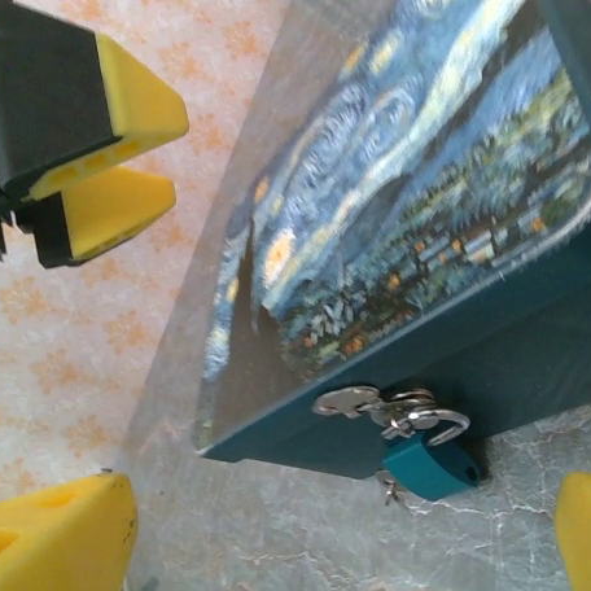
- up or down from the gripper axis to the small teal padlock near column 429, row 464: Down.
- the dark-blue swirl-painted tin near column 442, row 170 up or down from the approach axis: Up.
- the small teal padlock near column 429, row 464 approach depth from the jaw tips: 2.1 in.
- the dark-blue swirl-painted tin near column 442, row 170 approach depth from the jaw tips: 2.0 in.
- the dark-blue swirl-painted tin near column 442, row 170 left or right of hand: Right.
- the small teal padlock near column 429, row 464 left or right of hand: Right.
